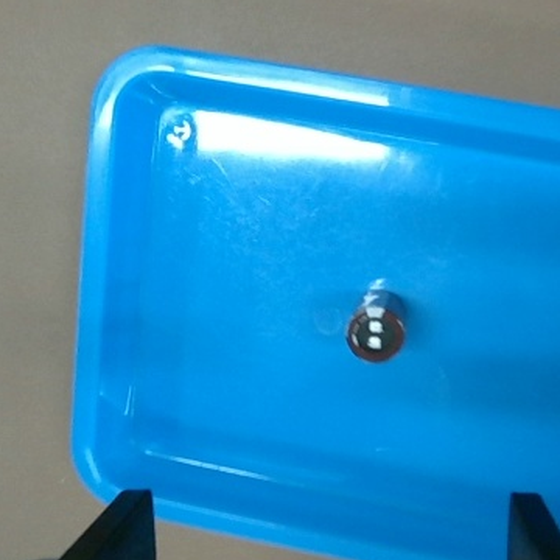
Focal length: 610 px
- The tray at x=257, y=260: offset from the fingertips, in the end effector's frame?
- left by 5.4 centimeters, up by 6.8 centimeters, forward by 18.9 centimeters
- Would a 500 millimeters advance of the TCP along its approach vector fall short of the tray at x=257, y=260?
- no
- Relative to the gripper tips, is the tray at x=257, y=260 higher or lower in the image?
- higher
